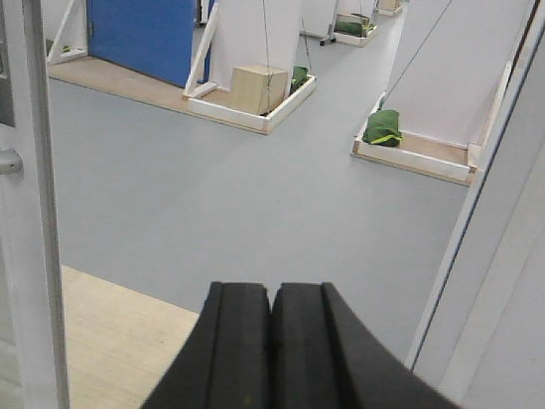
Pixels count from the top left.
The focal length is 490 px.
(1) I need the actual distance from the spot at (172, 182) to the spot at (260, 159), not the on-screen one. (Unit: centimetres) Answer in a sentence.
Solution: distance from the spot at (172, 182) to the spot at (260, 159) is roughly 54.1 cm
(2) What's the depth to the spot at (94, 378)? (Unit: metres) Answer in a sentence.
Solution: The distance between the lens and the spot at (94, 378) is 1.275 m.
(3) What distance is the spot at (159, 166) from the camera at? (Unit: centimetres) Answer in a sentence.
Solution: From where the picture was taken, the spot at (159, 166) is about 236.0 cm away.
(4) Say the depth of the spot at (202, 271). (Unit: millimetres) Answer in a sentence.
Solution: In this image, the depth of the spot at (202, 271) is roughly 1718 mm.
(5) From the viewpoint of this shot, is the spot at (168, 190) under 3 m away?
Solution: yes
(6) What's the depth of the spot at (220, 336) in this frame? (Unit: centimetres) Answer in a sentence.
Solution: In camera coordinates, the spot at (220, 336) has a depth of 9.1 cm.
